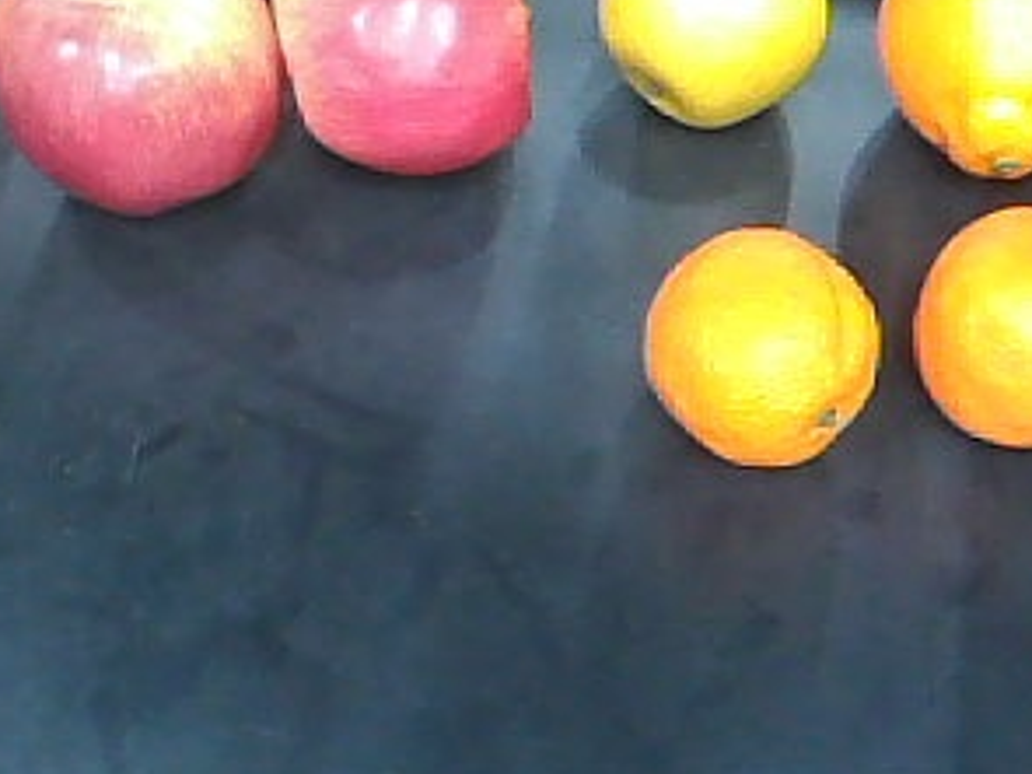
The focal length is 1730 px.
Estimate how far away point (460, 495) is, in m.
0.561
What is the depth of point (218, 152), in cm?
58.0
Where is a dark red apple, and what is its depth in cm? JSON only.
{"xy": [400, 15], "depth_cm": 56.5}
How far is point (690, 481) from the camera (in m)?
0.570
